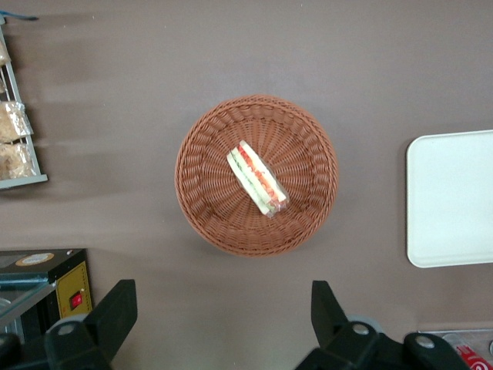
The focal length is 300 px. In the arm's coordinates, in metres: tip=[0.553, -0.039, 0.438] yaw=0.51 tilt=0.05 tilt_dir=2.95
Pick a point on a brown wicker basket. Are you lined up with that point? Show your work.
Brown wicker basket: at (280, 130)
Where the gripper would land: (247, 193)
Gap right in the picture ≈ 0.060 m
Gap up in the picture ≈ 0.106 m
Picture right, in the arm's axes = (cos(yaw), sin(yaw)) = (cos(0.51), sin(0.51)) = (0.873, 0.488)
Picture up, in the arm's axes = (-sin(yaw), cos(yaw)) = (-0.488, 0.873)
Move = gap right × picture right + gap up × picture up = 0.060 × (0.873, 0.488) + 0.106 × (-0.488, 0.873) = (0.001, 0.122) m
Goal = tip + move = (0.553, -0.039) + (0.001, 0.122) = (0.554, 0.083) m
Distance to move = √(0.001² + 0.122²) = 0.122 m
Lined up (within 0.02 m)? 0.122 ≥ 0.02, so no
